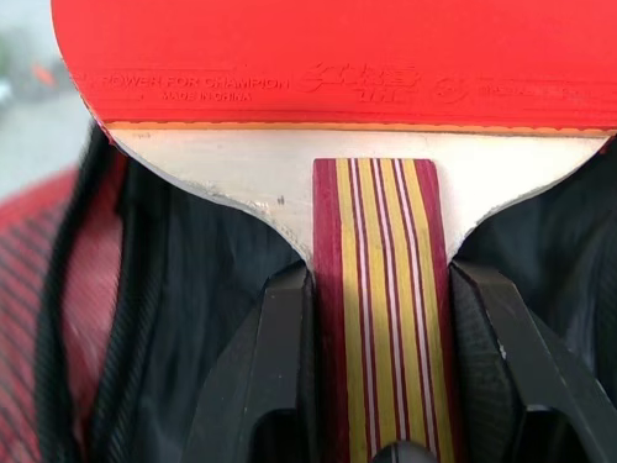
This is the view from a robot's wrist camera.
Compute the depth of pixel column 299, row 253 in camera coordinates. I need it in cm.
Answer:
Approximately 9.3cm.
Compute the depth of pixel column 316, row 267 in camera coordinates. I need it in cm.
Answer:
Approximately 8.6cm.
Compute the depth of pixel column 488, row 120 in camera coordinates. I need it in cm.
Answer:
Approximately 10.6cm.
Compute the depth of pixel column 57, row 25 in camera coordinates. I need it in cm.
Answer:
Approximately 10.5cm.
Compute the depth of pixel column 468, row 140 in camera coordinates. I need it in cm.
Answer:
Approximately 10.4cm.
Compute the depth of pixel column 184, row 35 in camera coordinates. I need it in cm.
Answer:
Approximately 10.4cm.
